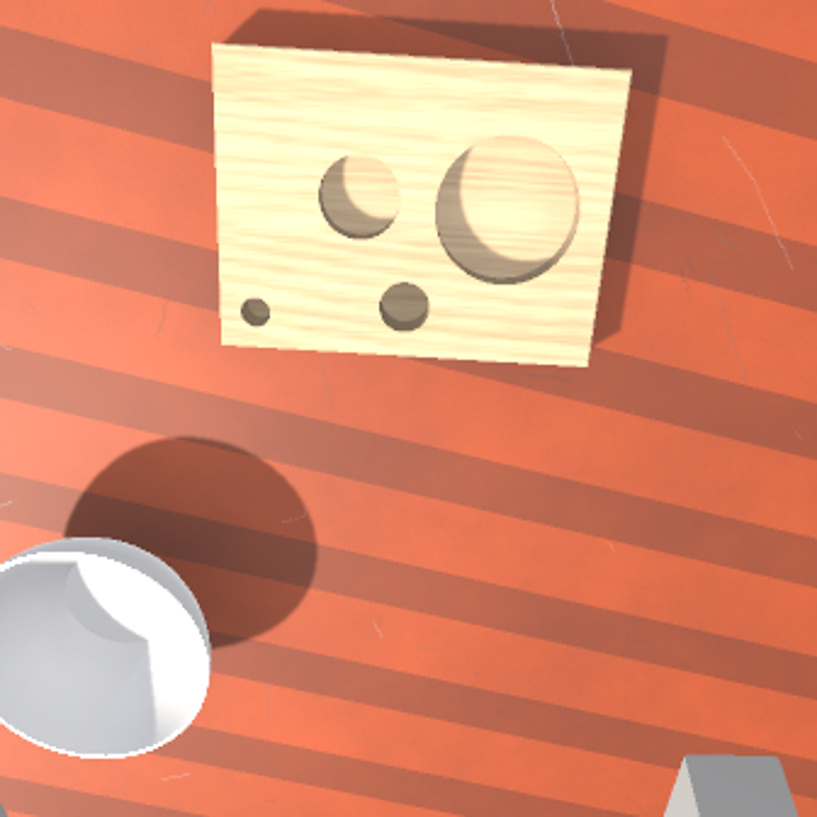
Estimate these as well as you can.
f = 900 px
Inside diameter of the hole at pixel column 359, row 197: 1 inch
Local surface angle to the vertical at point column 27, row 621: 35°
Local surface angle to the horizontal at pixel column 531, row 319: 0°
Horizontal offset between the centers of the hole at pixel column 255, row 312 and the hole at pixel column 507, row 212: 3 inches
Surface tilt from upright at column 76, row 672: 36°
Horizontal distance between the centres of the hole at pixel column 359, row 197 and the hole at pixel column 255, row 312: 2 inches
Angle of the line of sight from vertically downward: 20°
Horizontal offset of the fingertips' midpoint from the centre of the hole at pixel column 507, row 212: 2 inches
